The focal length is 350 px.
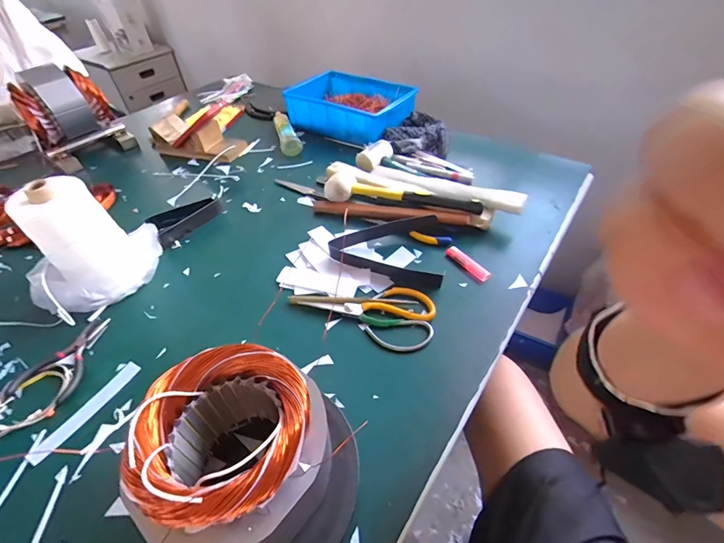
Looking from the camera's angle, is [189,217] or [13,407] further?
[189,217]

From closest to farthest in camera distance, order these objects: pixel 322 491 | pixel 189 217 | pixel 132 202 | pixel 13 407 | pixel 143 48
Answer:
pixel 322 491, pixel 13 407, pixel 189 217, pixel 132 202, pixel 143 48

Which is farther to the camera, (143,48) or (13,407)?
(143,48)

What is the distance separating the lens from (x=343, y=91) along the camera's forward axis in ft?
3.17

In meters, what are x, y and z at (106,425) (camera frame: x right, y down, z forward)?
(-0.290, 0.174, 0.396)

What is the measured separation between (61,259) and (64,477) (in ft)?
0.89

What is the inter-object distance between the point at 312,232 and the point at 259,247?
94 mm

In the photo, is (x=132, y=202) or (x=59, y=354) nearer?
(x=59, y=354)

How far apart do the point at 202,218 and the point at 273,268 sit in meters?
0.20

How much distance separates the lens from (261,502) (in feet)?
0.76

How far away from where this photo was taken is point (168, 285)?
55.0 centimetres

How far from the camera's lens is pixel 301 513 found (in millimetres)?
300

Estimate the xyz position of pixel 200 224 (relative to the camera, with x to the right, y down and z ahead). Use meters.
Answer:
(-0.299, -0.087, 0.650)

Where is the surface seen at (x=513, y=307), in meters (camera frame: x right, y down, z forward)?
(0.220, 0.052, 0.510)

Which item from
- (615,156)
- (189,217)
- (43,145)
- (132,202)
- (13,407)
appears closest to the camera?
(13,407)

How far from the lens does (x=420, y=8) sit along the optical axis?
4.544ft

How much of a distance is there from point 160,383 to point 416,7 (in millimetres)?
1642

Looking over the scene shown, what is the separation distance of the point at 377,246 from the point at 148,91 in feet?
7.64

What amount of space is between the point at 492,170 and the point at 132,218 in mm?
754

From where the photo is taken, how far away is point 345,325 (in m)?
0.48

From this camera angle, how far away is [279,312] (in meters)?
0.50

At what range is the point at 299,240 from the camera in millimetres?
604

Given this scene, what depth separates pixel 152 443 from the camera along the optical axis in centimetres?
24.6
